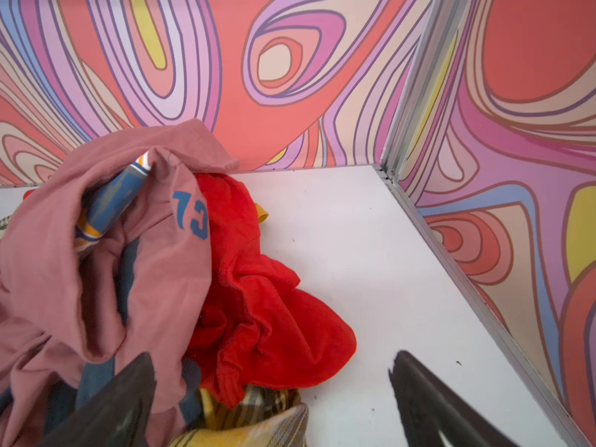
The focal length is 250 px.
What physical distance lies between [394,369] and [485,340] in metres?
0.28

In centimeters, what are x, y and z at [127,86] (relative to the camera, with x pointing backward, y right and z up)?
(-40.1, -29.4, 22.2)

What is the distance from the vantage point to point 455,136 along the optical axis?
43.3cm

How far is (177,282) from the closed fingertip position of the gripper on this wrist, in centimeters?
10.8

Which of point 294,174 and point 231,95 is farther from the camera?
point 294,174

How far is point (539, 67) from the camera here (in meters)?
0.31

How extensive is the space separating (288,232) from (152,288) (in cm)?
25.1

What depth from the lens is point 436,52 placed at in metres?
0.44

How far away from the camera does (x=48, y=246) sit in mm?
139

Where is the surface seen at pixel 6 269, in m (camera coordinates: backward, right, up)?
(-0.155, -0.207, -0.030)

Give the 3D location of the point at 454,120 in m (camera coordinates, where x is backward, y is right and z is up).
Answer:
(-0.433, 0.248, 0.156)

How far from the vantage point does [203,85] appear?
16.72 inches

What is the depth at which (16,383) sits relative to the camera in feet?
0.47

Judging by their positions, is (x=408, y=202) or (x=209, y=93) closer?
(x=209, y=93)

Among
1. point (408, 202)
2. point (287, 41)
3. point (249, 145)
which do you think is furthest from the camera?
point (408, 202)

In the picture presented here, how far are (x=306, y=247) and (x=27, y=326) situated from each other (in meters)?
0.31

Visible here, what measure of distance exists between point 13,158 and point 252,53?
49.6cm

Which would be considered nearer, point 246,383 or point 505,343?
point 246,383

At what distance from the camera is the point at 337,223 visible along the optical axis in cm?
42.5

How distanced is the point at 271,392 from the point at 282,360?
25 mm

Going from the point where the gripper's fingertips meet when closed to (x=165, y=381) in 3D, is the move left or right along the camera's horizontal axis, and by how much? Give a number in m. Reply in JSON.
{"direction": "left", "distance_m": 0.072}

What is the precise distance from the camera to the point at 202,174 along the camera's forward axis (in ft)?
0.81

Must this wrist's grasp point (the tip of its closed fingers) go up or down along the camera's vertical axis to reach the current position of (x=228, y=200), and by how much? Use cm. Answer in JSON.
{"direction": "up", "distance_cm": 7.2}

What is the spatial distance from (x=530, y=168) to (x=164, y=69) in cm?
53.4

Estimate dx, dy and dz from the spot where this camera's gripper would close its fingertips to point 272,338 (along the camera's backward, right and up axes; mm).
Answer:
(-137, -13, -49)

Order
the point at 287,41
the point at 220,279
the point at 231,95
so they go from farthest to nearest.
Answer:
the point at 231,95, the point at 287,41, the point at 220,279

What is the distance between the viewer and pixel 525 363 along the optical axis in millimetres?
345
